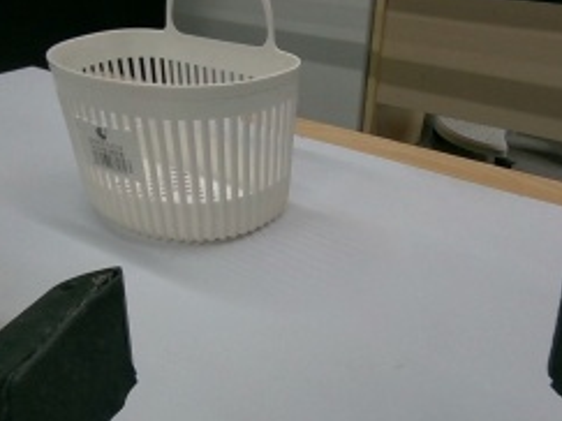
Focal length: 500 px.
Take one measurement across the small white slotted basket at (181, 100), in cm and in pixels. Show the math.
Real size ≈ 14.2 cm
Edges: (73, 147), (297, 82)
Apparent size = √((297 - 73)² + (147 - 82)²) = 233 px
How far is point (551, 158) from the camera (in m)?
1.961
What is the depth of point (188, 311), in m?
0.266
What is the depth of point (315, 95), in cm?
159.2
